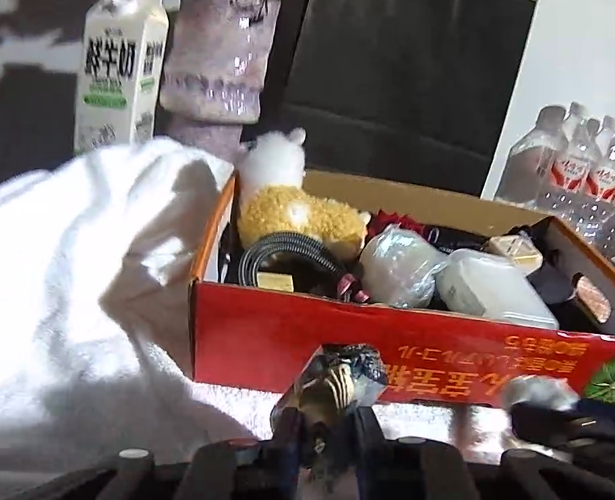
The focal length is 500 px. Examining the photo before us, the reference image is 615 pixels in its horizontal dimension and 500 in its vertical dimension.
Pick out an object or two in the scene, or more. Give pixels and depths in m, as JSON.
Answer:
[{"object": "white milk carton", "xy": [122, 67], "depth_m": 0.475}, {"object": "fuzzy yellow-and-white plush toy", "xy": [297, 211], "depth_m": 0.390}, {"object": "matte black paper bag", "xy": [400, 67], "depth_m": 0.538}, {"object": "frosted rectangular plastic case", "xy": [495, 289], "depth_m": 0.335}, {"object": "coiled black belt", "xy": [290, 255], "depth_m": 0.375}, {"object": "red box", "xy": [421, 345], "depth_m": 0.273}]

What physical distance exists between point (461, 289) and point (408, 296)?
3.9 cm

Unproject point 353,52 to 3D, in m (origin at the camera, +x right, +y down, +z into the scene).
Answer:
(0.049, -0.222, 0.533)

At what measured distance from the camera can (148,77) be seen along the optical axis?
1.665 feet

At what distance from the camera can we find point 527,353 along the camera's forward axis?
0.910 ft

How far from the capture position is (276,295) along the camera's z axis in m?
0.257

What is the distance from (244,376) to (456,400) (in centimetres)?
13.3

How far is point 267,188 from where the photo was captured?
0.397 metres

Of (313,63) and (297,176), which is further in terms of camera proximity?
(313,63)

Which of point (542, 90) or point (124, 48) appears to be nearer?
point (124, 48)

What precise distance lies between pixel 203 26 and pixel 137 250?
273mm

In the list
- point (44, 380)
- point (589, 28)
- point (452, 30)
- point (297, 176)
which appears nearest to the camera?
point (44, 380)

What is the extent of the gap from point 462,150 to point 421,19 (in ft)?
0.530

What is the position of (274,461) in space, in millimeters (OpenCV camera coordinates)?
(-7, 43, 96)

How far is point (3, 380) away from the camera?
9.78 inches

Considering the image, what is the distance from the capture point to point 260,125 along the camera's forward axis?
58.2 cm

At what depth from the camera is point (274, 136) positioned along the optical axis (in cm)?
42.6

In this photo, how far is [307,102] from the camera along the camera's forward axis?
0.550 metres
